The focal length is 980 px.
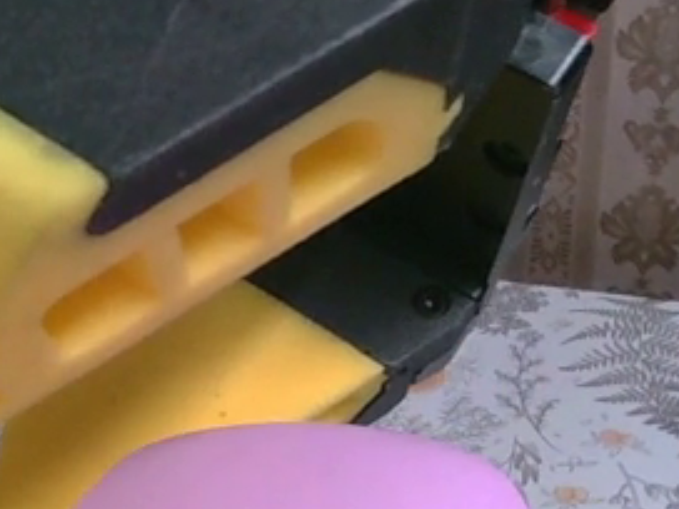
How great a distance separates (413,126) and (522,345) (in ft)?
1.911

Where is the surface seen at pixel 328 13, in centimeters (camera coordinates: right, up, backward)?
(-0.1, 1.7, -7.0)

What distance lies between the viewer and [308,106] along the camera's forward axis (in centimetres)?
7.2

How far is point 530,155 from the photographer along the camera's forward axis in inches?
4.87

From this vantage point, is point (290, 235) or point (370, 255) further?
point (370, 255)

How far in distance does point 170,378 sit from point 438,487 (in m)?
0.076

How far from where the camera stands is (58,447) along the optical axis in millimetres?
137

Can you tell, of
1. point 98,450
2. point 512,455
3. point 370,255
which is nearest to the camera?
point 98,450

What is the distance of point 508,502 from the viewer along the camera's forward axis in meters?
0.077

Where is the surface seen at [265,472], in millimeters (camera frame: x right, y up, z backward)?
(-6, -17, -76)

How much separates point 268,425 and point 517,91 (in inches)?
2.09

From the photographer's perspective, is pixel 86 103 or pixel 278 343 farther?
pixel 278 343

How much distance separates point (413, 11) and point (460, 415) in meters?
0.531

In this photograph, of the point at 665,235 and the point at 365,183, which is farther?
the point at 665,235

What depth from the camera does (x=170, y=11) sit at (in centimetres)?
7.0

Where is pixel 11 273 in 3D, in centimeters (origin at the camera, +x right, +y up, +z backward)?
(-2.3, -0.1, -6.6)

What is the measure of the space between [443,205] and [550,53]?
0.112 ft

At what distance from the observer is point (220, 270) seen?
8.5 centimetres

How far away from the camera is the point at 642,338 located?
649 mm

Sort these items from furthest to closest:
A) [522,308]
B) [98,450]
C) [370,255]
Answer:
[522,308]
[370,255]
[98,450]

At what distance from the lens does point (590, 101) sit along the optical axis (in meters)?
0.712

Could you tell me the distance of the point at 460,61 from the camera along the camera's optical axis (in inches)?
3.24
